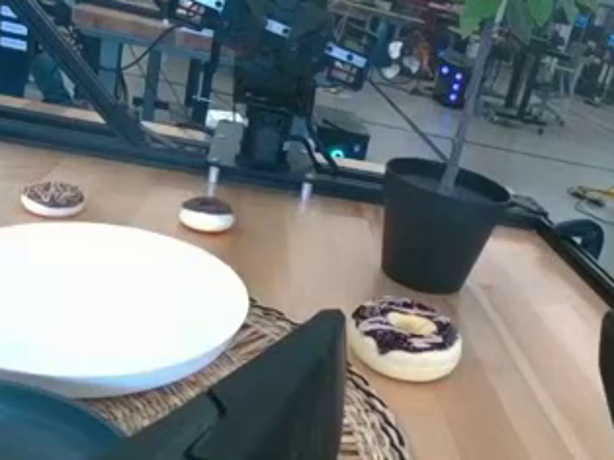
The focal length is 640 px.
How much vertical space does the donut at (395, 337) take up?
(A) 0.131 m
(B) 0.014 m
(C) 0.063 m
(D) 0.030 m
(D)
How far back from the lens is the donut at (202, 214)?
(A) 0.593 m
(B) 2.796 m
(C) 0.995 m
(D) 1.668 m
(A)
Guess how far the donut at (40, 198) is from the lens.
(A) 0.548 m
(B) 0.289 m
(A)
